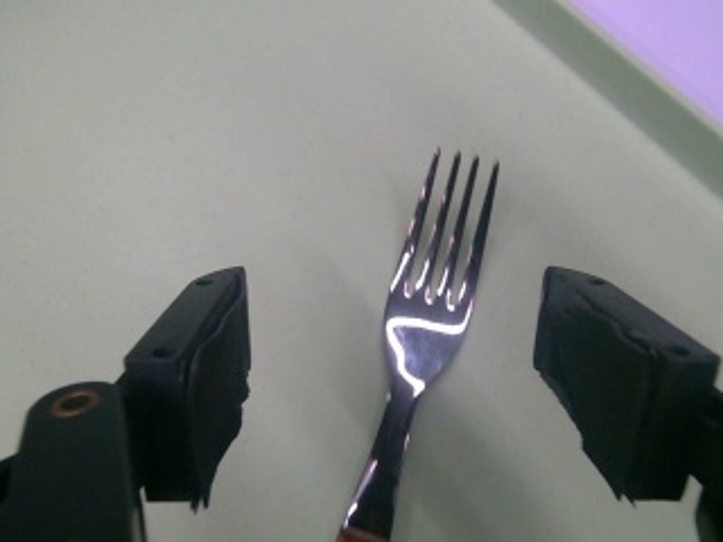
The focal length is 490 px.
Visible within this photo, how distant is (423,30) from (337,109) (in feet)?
0.14

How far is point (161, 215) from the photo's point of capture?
0.17 meters

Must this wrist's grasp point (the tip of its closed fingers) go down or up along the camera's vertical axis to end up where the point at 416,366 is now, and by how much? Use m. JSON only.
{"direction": "down", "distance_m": 0.022}

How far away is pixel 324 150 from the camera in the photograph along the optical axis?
166 mm

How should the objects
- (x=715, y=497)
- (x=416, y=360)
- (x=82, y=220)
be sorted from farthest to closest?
(x=82, y=220), (x=416, y=360), (x=715, y=497)

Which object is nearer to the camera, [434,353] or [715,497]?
[715,497]

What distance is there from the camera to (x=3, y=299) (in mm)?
160

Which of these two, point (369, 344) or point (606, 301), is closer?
point (606, 301)

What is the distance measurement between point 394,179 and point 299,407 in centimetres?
7.8

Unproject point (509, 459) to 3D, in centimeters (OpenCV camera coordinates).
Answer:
(4.1, 5.2, 13.6)

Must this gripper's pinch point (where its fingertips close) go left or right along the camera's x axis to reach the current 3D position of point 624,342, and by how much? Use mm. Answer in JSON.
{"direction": "right", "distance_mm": 34}

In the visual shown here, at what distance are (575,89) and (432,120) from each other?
4.8 centimetres

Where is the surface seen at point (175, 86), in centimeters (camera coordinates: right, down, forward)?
(-6.9, -6.8, 17.9)

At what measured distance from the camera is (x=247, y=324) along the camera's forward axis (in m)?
0.09

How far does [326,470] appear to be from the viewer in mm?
139

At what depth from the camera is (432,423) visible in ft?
0.46

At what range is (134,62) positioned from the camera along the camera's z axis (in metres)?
0.18

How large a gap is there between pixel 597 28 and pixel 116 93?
0.17 meters

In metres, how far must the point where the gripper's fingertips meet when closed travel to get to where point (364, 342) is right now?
0.04

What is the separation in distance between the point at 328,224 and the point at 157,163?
66 mm

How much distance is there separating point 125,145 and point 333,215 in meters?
0.08

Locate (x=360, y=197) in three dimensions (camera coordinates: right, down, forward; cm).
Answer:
(0.0, -2.4, 16.1)

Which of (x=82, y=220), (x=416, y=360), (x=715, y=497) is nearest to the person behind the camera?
(x=715, y=497)

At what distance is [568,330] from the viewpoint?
0.09 m

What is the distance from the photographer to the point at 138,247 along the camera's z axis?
0.532ft

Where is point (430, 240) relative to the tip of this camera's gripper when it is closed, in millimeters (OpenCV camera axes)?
(15, -16, 42)

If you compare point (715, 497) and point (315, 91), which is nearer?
point (715, 497)
